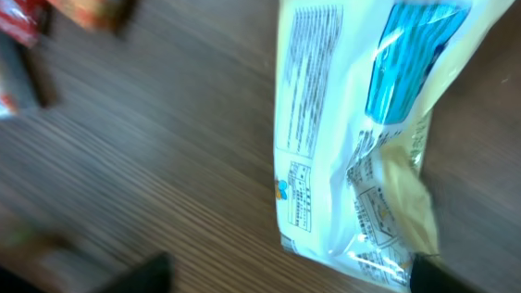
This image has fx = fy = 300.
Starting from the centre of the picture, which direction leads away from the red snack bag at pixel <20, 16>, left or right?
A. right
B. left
A
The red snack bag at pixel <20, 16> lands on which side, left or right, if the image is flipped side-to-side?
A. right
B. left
A
